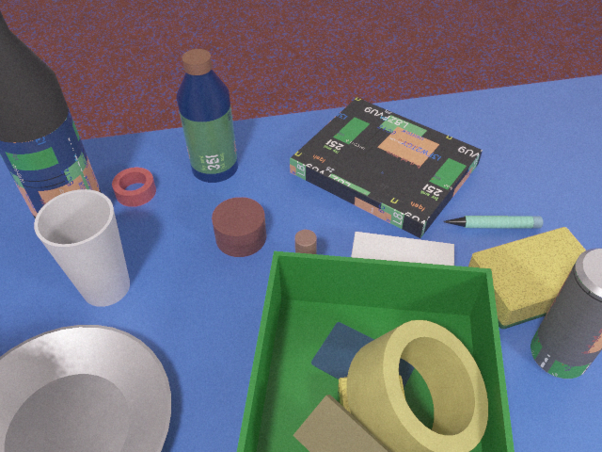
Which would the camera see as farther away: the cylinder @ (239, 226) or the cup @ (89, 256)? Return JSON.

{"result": "cylinder"}

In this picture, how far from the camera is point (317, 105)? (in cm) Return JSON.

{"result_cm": 183.7}

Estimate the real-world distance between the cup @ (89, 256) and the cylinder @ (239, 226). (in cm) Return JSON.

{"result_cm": 15.8}

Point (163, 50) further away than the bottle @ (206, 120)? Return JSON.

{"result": true}

